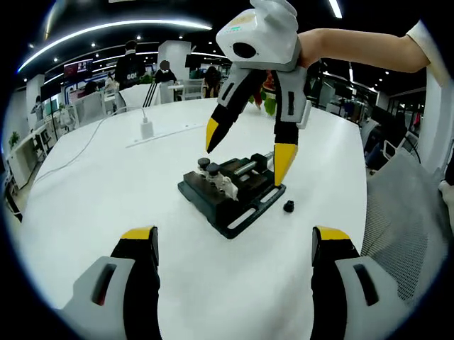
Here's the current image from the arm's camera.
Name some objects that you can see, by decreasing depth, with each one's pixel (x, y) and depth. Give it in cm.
- white office chair: [193, 88], 300.1 cm
- green potted plant: [147, 78], 247.1 cm
- white office chair: [167, 96], 103.2 cm
- white power adapter: [147, 131], 40.3 cm
- small black knob: [289, 207], 22.3 cm
- small black knob: [203, 163], 21.1 cm
- small black knob: [213, 168], 20.0 cm

